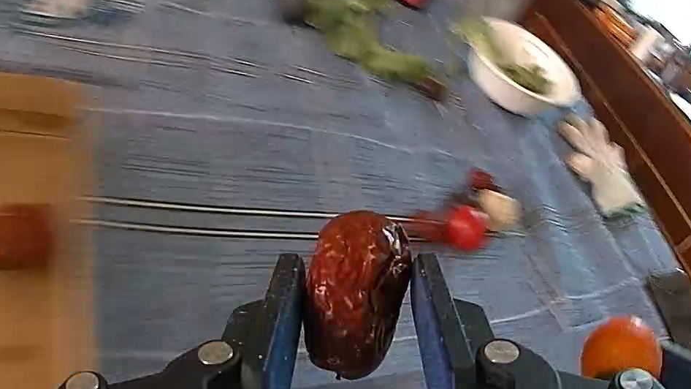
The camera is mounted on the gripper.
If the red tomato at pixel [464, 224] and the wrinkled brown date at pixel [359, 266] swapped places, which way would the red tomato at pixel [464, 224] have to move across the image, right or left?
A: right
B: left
B

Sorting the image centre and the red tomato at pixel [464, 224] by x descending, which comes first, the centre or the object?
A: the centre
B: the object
B

